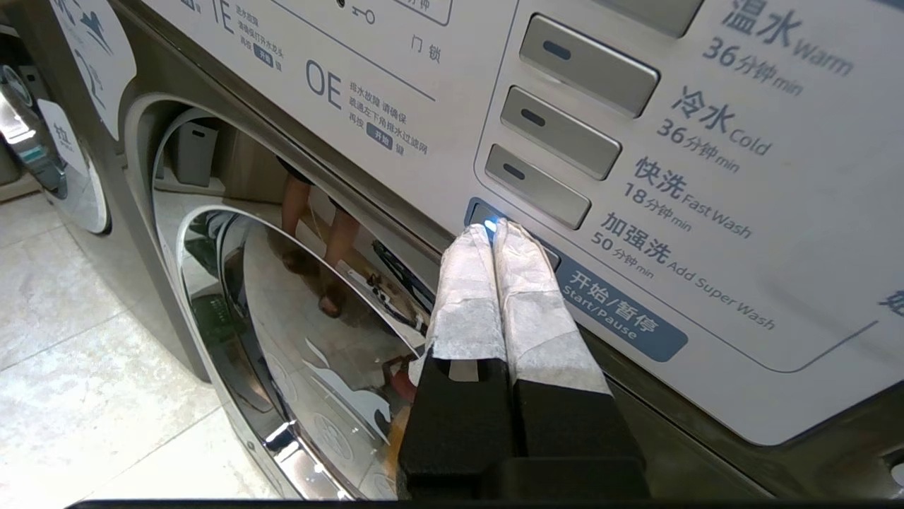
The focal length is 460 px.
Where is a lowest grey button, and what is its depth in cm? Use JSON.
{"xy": [534, 186], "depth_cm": 12.0}
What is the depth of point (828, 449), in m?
0.113
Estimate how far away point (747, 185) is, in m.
0.091
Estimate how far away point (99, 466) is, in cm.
93.3
